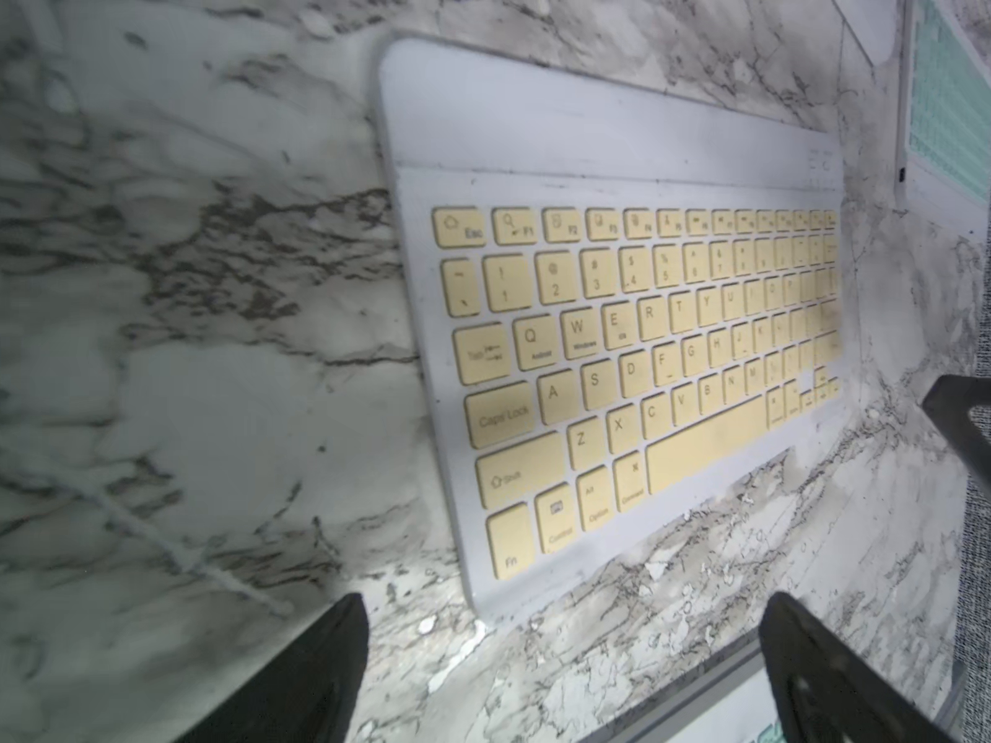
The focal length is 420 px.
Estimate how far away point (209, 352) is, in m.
0.08
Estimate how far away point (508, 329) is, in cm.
12.0
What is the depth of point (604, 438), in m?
0.14
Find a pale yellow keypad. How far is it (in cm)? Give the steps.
Position in the image: (460, 230)
Edges: (433, 228), (484, 225)
Size in the image = √((484 - 433)² + (228 - 225)²) = 51 px
Physical size ≈ 1.4 cm
Depth = focal length · physical size / size in the image = 420 · 1.4 / 51 = 11.5 cm
